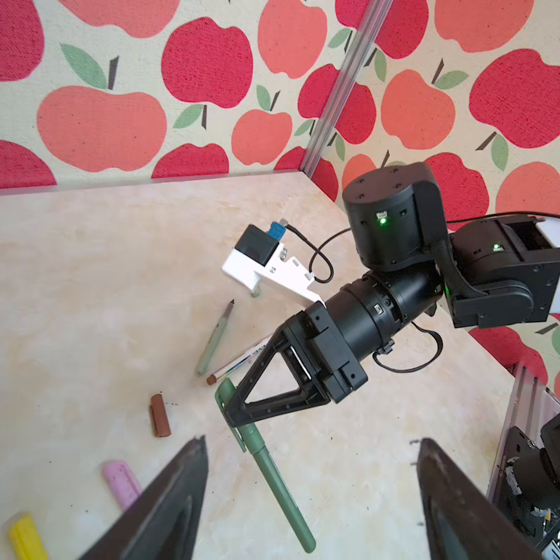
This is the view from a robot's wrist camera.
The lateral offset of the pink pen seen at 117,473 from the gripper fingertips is 6.7 inches to the left.
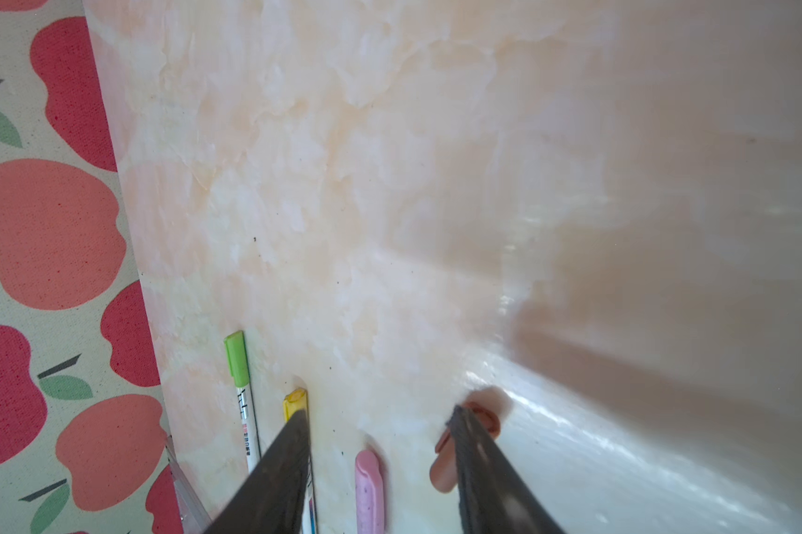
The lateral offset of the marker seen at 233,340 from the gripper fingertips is 4.4 inches to the left.
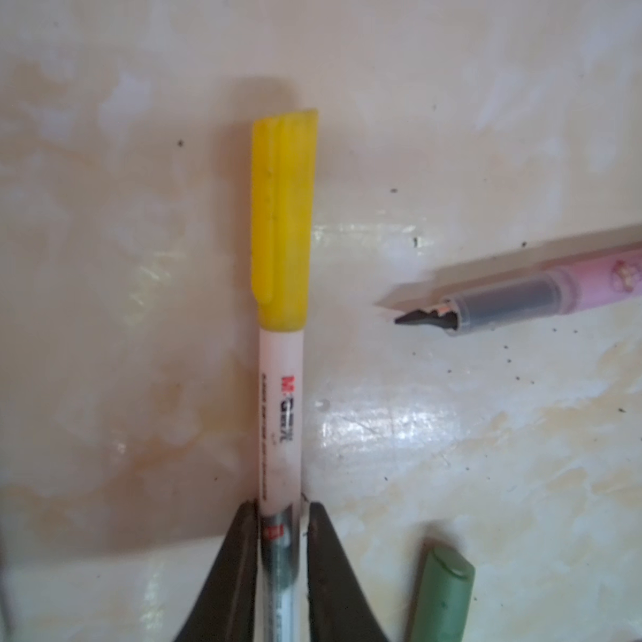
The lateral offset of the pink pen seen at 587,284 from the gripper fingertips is 2.9 inches to the right.
